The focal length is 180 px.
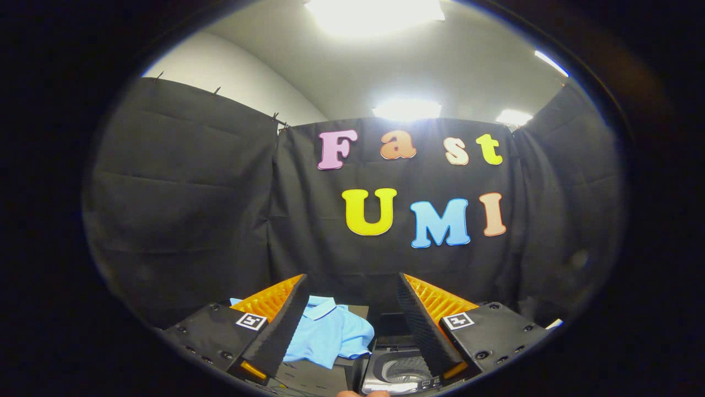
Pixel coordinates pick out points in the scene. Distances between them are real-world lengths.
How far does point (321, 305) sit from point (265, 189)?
86.1 centimetres

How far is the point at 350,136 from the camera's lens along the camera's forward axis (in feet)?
3.766

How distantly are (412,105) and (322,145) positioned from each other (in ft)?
7.605

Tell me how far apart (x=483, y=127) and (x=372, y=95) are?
203.2cm

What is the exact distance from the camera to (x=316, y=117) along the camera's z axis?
2.624 m

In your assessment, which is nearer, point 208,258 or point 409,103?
point 208,258

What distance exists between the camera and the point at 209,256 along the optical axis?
1.972 ft

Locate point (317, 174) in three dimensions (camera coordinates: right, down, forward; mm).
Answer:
(-248, -228, 1100)

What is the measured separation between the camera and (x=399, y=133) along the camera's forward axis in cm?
109.9

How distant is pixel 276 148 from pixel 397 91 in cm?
221.8

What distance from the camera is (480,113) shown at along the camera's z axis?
2229 millimetres

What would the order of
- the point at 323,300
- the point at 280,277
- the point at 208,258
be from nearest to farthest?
the point at 323,300
the point at 208,258
the point at 280,277

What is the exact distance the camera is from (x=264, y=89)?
1399 mm

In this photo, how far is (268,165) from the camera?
107.6cm

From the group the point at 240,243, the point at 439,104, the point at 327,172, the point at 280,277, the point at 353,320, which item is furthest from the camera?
the point at 439,104

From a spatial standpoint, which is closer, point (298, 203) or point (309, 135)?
point (298, 203)

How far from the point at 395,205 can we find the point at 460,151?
0.619 m

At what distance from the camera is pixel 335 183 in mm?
1093

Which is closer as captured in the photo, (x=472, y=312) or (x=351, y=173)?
(x=472, y=312)

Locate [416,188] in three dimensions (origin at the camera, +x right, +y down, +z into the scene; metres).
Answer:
(0.346, -0.116, 1.011)

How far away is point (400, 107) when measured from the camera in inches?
102.17

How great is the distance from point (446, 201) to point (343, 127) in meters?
0.899

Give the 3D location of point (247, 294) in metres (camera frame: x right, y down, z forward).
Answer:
(-0.599, 0.549, 0.732)
